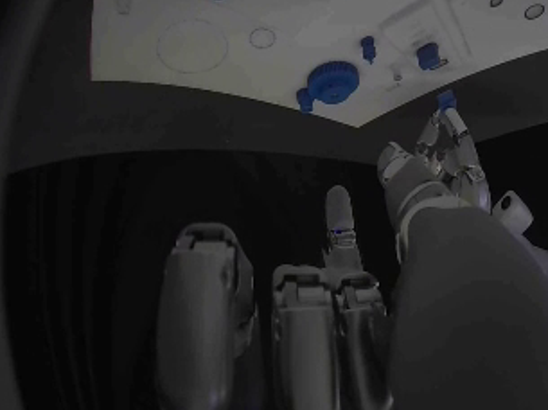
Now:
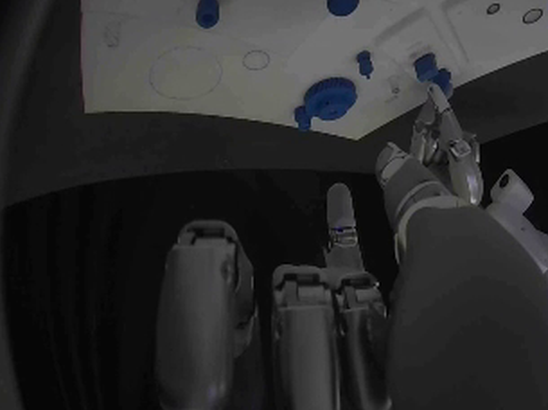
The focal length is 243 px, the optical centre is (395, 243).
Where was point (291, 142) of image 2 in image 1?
[293, 126]
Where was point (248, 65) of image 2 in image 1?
[254, 43]
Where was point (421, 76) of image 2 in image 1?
[423, 64]
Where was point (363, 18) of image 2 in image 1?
[368, 3]
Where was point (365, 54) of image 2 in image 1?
[369, 40]
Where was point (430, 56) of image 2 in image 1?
[432, 46]
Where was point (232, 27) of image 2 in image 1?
[241, 3]
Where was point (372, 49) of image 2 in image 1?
[376, 35]
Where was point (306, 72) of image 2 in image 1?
[310, 54]
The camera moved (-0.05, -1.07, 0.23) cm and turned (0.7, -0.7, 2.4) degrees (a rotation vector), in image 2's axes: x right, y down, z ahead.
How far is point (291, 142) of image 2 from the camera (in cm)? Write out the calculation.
Same point in image 1: (293, 126)
Lens distortion: too large to triangulate
Depth by eye ≈ 35.8 cm
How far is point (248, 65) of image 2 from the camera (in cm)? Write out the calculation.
Same point in image 1: (254, 43)
Lens distortion: too large to triangulate
Depth by eye ≈ 16.6 cm
